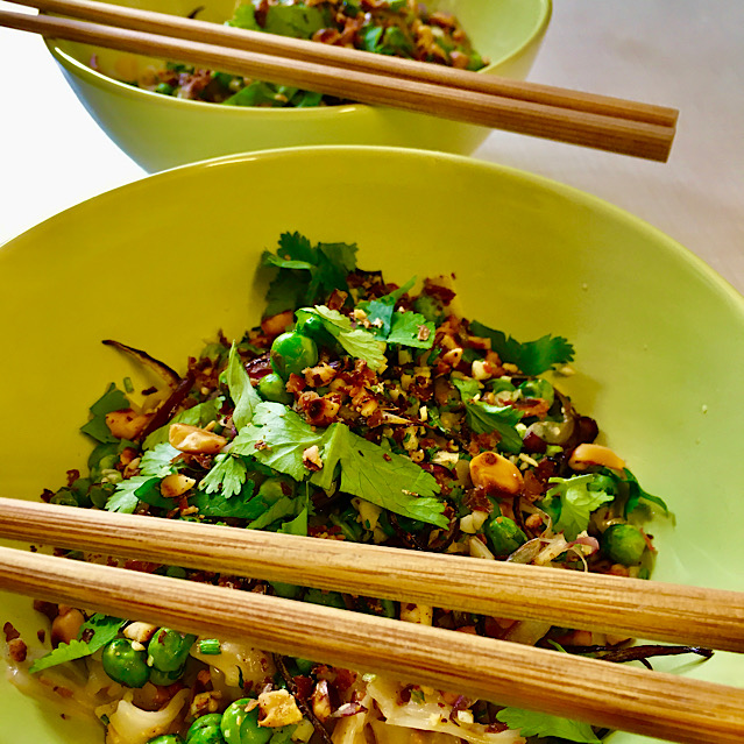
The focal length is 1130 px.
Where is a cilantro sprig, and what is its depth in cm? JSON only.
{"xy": [344, 458], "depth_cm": 19.4}
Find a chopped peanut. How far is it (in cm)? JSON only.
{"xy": [195, 439], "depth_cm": 20.4}
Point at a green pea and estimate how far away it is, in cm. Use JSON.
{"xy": [125, 663], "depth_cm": 18.2}
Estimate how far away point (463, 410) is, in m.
0.216
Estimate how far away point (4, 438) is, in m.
0.201
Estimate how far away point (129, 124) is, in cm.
24.8
